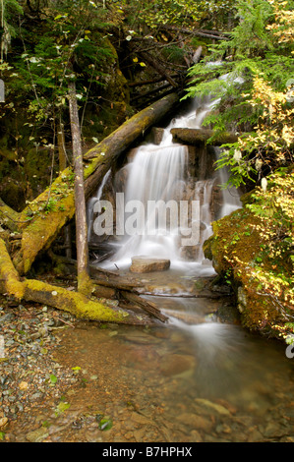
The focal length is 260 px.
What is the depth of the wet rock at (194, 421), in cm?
256.6
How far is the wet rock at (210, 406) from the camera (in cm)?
280.9
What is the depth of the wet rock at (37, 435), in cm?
221.1
